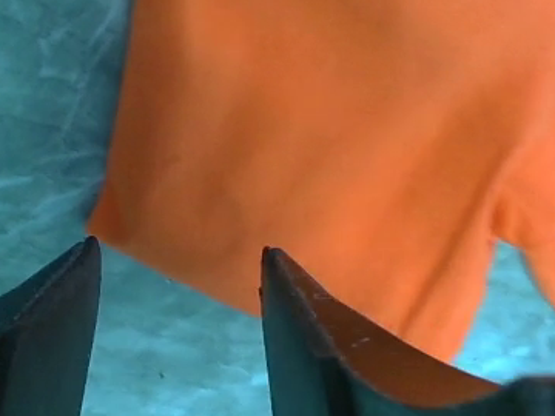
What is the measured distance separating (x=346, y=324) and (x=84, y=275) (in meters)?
0.060

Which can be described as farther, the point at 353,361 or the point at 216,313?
the point at 216,313

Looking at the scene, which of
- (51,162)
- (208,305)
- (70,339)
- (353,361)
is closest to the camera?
(353,361)

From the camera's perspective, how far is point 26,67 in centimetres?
12.9

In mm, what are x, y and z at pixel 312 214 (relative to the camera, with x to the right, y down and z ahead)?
(10, 2, 191)

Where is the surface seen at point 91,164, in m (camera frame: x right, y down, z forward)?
(-0.047, -0.011, 0.150)

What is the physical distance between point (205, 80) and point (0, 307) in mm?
76

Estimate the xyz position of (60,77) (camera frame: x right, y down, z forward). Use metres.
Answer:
(-0.050, -0.030, 0.134)

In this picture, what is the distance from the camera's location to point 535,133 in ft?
0.688

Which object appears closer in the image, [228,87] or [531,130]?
[228,87]

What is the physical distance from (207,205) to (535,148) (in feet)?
0.383

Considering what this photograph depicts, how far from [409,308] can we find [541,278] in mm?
65

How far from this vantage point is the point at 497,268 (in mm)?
249

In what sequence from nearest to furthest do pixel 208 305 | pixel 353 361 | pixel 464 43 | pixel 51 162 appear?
pixel 353 361, pixel 51 162, pixel 464 43, pixel 208 305

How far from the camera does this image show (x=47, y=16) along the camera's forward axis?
125 mm

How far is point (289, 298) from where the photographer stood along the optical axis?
10.9 centimetres

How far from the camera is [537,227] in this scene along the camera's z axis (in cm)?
24.1

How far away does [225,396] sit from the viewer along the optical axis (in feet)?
0.752

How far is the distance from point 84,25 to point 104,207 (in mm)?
50

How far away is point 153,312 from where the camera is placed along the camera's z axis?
18.9 cm

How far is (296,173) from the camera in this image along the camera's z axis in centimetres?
17.8

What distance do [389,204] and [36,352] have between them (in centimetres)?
13.5
